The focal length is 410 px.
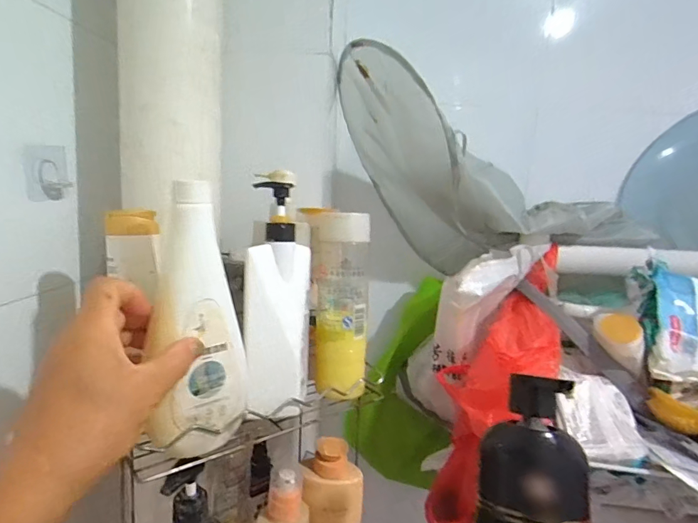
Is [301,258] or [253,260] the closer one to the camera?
[253,260]

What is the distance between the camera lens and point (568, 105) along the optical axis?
1.41 meters

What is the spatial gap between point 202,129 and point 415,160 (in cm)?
33.4

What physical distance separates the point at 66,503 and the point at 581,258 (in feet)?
2.77

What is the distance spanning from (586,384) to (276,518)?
43.1cm

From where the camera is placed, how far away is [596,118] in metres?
1.28

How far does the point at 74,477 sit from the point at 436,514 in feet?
1.67

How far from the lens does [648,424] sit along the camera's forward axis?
582mm

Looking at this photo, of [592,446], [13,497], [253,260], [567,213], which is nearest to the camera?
[13,497]

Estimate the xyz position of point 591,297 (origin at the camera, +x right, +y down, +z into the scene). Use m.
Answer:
(0.472, 0.070, 0.840)

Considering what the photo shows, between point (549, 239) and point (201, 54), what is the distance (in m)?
0.62

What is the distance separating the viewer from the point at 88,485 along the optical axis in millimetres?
226

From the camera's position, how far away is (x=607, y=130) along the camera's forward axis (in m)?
1.23

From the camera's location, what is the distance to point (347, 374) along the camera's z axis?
0.46m

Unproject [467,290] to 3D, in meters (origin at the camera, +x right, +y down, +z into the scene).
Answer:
(0.163, 0.040, 0.583)

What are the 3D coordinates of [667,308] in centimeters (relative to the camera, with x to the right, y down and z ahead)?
(42.8, 6.3, 58.7)

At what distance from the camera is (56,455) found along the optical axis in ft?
0.71

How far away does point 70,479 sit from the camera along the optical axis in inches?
8.61

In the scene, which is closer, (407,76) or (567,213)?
(407,76)

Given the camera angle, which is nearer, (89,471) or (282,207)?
(89,471)

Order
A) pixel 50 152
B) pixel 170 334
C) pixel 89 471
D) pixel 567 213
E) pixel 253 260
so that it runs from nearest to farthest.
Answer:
1. pixel 89 471
2. pixel 170 334
3. pixel 253 260
4. pixel 50 152
5. pixel 567 213

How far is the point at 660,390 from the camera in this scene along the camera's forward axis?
0.57 m

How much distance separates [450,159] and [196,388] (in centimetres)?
45.2
